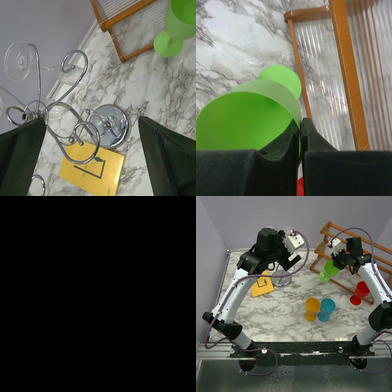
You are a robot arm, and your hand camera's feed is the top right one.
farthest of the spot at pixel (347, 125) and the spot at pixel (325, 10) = The spot at pixel (347, 125).
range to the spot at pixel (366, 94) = 392 mm.
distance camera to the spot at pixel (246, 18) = 354 mm.
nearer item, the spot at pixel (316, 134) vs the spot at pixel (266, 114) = The spot at pixel (316, 134).
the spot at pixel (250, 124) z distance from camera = 175 mm.
